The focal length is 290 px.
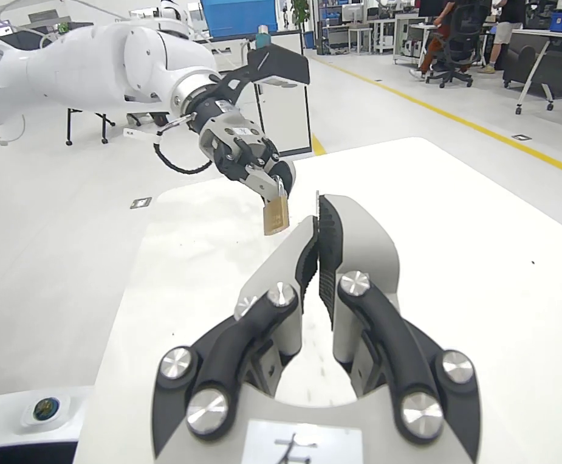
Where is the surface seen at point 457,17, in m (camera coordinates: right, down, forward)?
(2.349, -2.847, 3.403)

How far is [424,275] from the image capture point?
1.084 feet

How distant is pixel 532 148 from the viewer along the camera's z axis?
1941mm

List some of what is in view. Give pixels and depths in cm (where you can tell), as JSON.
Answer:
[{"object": "key", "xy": [318, 204]}, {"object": "lock", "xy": [276, 214], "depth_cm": 32.5}]

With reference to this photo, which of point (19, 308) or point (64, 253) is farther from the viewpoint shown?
point (64, 253)

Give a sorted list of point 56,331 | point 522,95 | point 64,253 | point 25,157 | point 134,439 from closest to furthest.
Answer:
point 134,439, point 56,331, point 64,253, point 522,95, point 25,157

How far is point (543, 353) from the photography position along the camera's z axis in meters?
0.237

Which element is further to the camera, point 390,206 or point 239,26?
point 239,26

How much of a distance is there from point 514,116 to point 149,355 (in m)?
3.439

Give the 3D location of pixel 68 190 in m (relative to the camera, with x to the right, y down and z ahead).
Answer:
(-1.706, -0.336, 2.429)

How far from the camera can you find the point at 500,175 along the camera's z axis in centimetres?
175.1

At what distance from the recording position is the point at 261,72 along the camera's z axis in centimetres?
28.3

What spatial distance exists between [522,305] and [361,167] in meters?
0.362

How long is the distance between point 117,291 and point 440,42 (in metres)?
4.750

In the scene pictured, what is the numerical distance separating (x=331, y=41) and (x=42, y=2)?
5350mm

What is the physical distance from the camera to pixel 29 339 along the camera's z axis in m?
1.267

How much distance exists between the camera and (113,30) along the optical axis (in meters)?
0.347

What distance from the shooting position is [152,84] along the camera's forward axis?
1.164 ft
